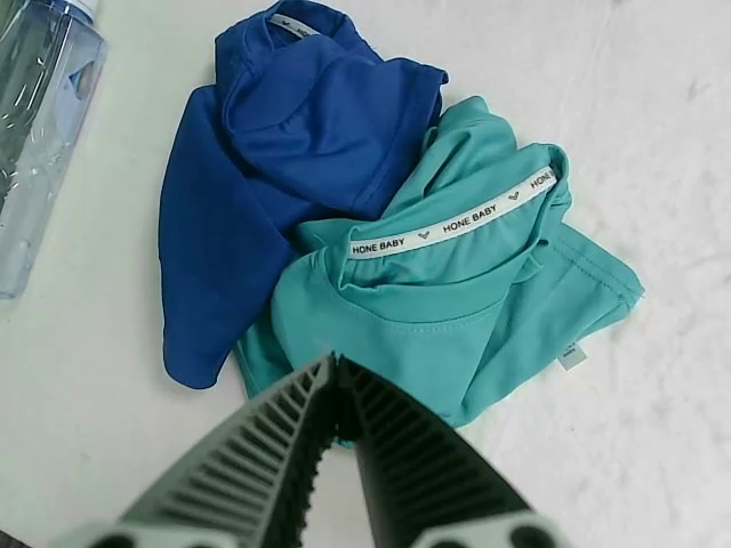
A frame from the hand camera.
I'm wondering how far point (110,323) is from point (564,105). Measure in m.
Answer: 0.332 meters
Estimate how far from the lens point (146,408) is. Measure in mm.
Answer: 347 millimeters
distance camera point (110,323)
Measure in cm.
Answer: 36.5 centimeters
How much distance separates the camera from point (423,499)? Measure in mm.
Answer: 86 millimeters
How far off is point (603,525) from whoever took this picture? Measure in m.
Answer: 0.270 meters
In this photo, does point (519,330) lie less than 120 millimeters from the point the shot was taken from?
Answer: No
